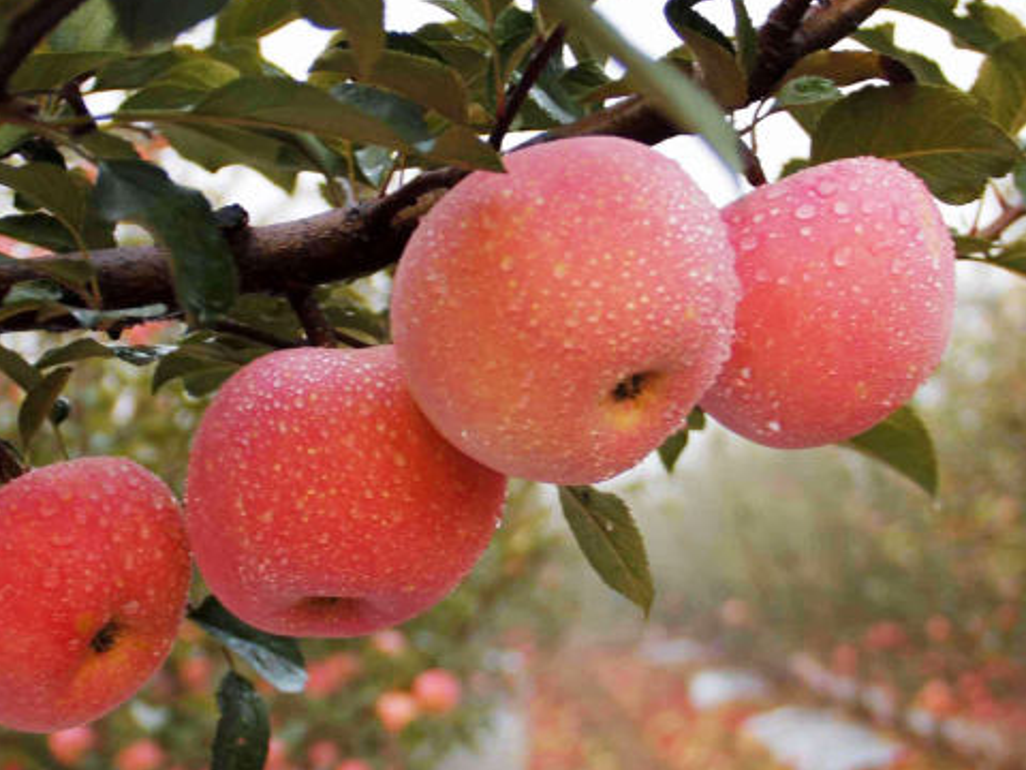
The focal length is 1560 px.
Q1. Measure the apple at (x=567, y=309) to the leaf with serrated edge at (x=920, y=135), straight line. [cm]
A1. approx. 13.8 cm

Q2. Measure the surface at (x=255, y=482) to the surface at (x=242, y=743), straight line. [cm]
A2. approx. 10.5 cm

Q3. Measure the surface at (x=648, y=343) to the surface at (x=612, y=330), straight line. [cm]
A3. approx. 1.0 cm

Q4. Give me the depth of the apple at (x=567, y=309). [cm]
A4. approx. 35.8 cm

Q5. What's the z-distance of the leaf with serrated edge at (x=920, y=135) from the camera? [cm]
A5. approx. 43.6 cm

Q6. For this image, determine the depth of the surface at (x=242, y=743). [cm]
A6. approx. 46.5 cm

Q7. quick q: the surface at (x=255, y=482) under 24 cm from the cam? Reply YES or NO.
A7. NO

